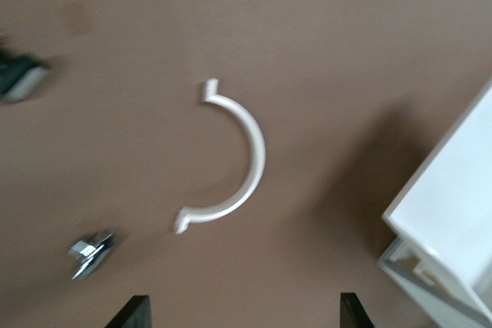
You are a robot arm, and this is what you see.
**Question:** Does the white curved clip lie on the left-hand or right-hand side of the gripper?
**Answer:** left

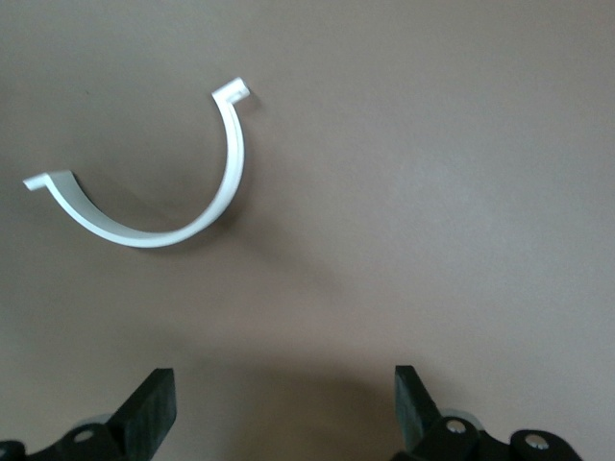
**Question:** Does the white curved clip lie on the left-hand or right-hand side of the gripper?
**Answer:** left

